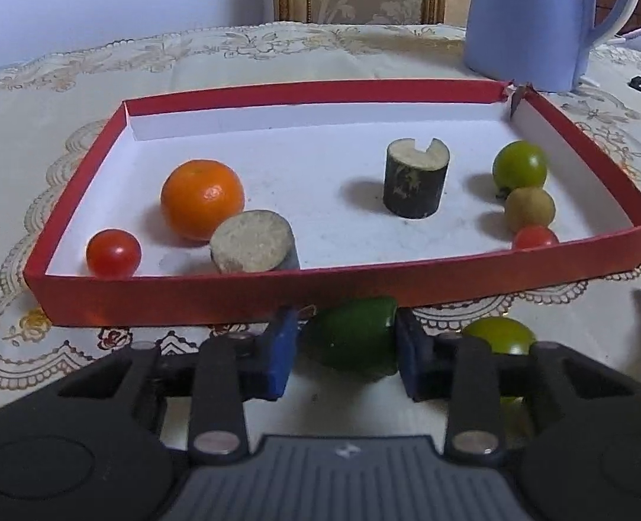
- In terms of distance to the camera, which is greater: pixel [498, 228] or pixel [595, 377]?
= pixel [498, 228]
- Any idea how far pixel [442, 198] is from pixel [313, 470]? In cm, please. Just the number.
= 22.0
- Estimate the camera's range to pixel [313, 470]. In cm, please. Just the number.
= 5.9
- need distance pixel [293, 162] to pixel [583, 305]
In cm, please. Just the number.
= 19.5
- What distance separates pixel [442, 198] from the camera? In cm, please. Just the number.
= 25.5
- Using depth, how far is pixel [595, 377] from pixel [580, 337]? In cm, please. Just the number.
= 11.8
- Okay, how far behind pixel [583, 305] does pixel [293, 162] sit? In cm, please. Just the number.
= 9.2
